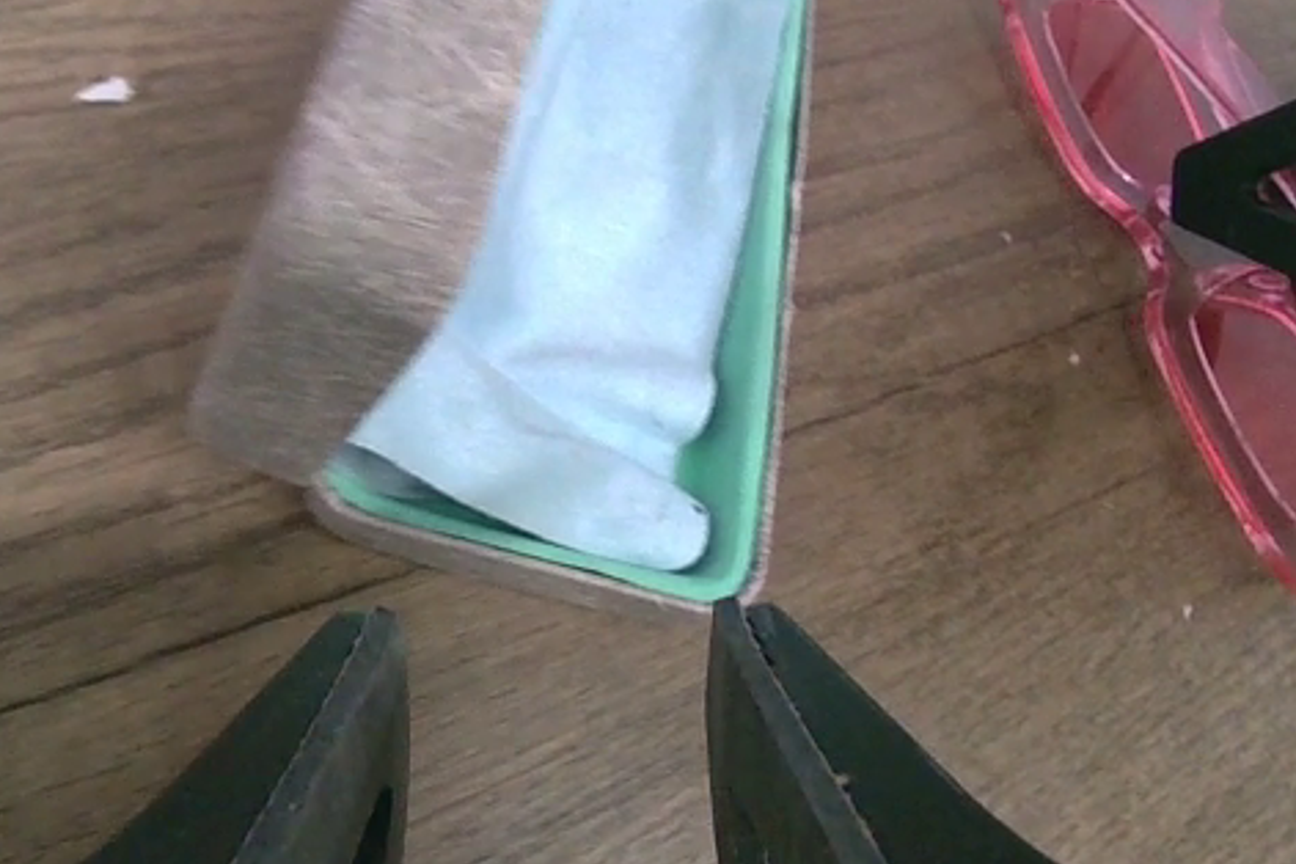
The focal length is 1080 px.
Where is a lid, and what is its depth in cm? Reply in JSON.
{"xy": [367, 235], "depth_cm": 8.8}
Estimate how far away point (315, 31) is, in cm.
19.9
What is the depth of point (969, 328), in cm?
20.6
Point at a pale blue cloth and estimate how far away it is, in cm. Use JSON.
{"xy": [551, 405], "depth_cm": 16.4}
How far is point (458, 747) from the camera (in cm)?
14.8
